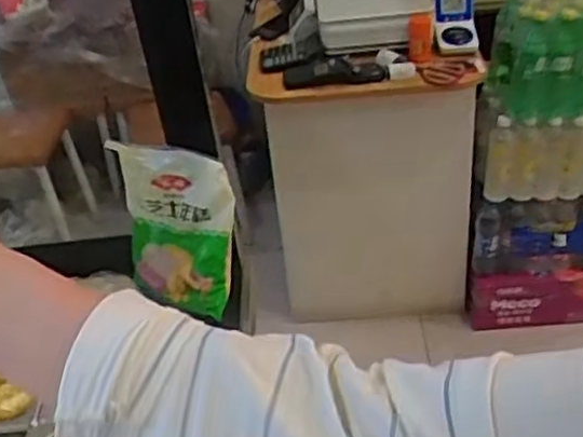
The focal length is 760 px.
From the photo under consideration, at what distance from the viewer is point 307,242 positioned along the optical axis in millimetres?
1893

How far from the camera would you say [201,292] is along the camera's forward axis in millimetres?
994

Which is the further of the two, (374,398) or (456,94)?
(456,94)

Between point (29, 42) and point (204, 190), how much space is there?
1384 millimetres

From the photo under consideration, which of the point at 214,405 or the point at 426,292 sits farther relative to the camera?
the point at 426,292

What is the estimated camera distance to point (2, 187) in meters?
2.399

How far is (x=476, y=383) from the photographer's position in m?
0.306

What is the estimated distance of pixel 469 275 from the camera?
1.879 m

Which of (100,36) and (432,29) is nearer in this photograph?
(432,29)

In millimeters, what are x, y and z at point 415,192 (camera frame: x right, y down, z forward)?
(289, -60, 1759)

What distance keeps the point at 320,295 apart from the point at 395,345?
0.795ft

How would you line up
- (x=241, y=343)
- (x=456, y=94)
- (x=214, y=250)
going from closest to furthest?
(x=241, y=343), (x=214, y=250), (x=456, y=94)

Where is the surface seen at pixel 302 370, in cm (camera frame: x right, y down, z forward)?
(0.5, 7.1, 35.0)

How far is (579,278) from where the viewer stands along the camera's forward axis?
1.842 m

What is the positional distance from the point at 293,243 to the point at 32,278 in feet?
4.966

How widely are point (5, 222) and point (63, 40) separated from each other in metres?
0.563

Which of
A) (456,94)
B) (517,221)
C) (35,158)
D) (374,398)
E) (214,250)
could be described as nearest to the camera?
(374,398)

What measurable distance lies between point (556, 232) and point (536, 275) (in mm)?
122

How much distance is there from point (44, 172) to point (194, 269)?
4.788 ft

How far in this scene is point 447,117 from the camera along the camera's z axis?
1.590 metres

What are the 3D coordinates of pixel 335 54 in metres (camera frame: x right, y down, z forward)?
(0.091, -0.339, 1.576)

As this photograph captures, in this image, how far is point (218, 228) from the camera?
96.7 centimetres

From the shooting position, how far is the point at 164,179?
0.967m
